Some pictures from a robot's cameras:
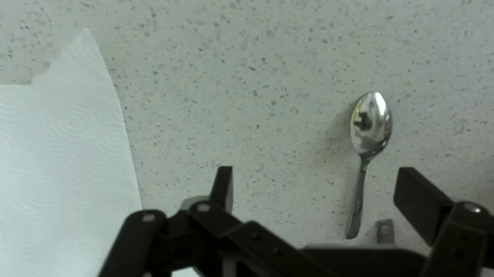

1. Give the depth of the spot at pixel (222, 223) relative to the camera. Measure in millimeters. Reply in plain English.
Its depth is about 103 mm.
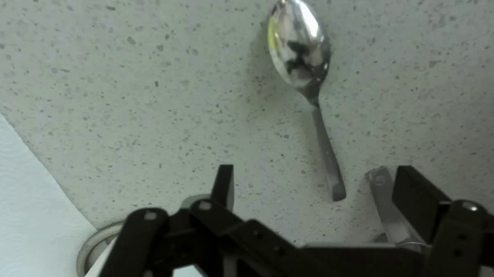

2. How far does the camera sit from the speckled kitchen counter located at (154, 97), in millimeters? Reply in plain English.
192 mm.
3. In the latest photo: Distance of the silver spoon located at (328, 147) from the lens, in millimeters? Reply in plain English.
Its depth is about 214 mm.
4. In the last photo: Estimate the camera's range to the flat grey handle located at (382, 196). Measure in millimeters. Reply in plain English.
The depth is 239 mm.
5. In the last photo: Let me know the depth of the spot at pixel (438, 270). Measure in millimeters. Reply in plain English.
Estimated at 73 mm.
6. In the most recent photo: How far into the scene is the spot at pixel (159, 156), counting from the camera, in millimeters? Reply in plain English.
Around 216 mm.
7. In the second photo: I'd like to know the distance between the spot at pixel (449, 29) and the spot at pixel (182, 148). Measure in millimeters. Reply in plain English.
Roughly 185 mm in a straight line.
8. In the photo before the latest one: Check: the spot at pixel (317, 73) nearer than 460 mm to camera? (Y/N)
Y
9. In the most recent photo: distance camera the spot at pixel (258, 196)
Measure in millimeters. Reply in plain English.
It's roughly 244 mm from the lens.
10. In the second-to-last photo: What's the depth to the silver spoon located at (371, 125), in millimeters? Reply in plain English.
Estimated at 233 mm.
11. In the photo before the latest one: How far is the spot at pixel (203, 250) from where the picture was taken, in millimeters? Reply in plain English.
It's roughly 116 mm from the lens.
